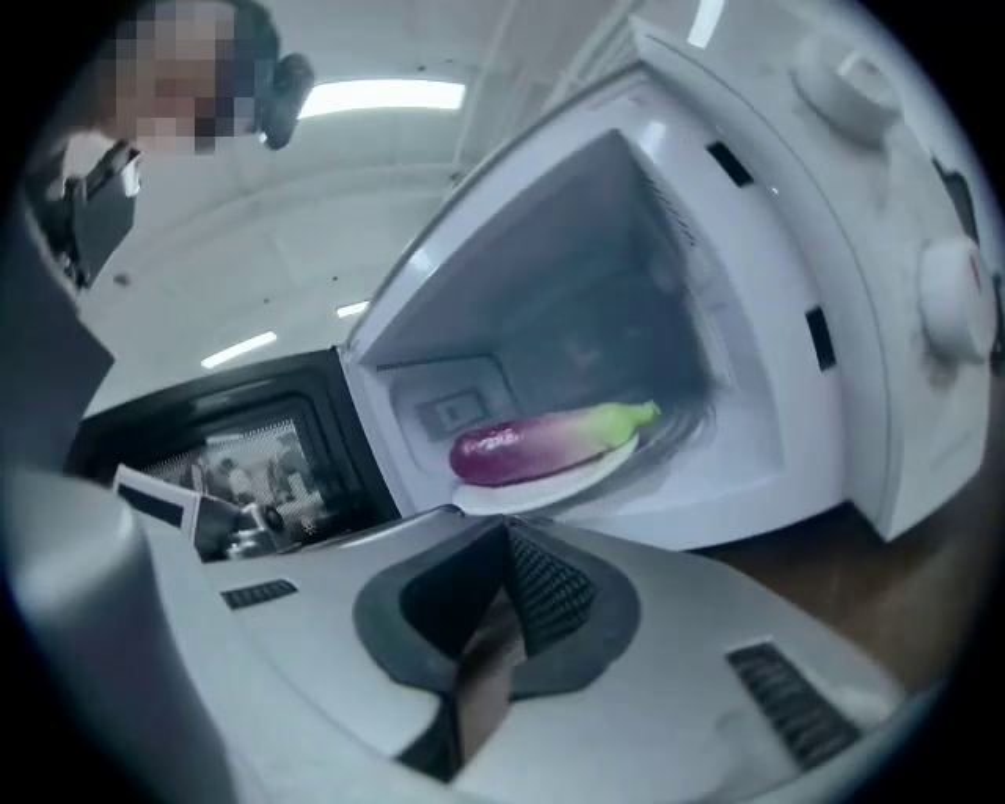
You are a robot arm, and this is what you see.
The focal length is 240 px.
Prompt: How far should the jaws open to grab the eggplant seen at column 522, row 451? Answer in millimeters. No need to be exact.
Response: Close to 38 millimeters.

